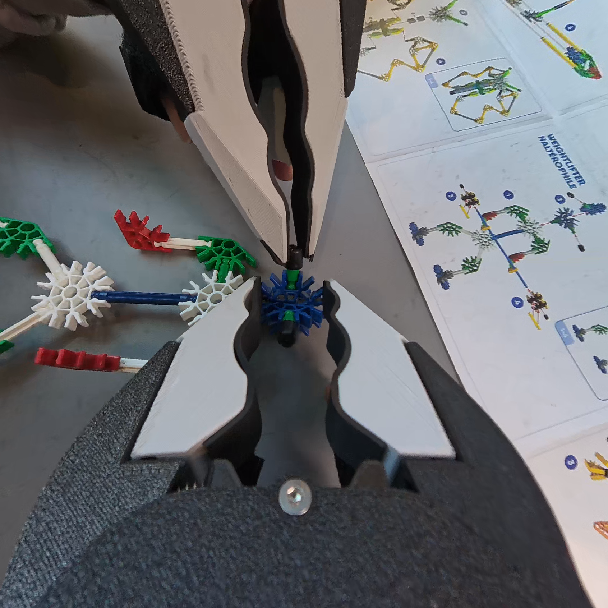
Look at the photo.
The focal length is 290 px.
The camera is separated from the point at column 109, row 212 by 17.8 cm.
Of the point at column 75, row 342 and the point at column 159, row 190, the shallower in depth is the point at column 75, row 342.
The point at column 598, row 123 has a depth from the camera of 21.1 cm.
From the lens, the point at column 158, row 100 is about 11.1 cm away.
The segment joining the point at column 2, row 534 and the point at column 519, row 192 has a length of 33.8 cm.
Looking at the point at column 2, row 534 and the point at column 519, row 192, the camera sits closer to the point at column 2, row 534.
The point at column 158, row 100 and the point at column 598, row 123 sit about 28.1 cm from each other.
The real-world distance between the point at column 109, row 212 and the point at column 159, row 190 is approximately 3.3 cm.
